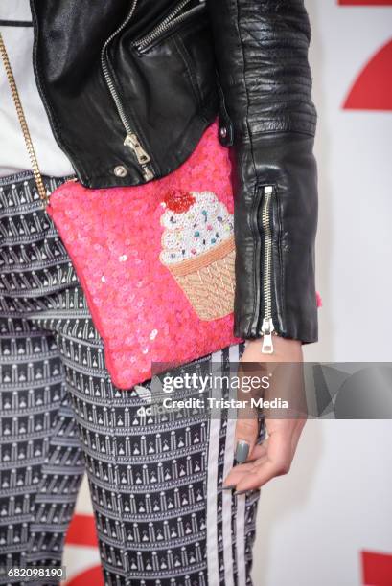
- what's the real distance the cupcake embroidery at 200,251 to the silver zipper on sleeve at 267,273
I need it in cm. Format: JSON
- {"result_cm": 8.2}
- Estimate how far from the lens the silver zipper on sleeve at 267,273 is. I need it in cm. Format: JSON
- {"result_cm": 107.5}
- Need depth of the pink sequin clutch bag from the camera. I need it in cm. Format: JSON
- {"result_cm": 108.7}
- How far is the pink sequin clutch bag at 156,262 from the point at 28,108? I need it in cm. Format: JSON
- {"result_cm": 21.6}
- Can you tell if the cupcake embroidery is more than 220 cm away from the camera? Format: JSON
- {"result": false}
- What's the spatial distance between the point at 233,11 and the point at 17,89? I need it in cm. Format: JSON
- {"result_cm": 24.3}
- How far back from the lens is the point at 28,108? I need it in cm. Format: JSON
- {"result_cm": 109.4}
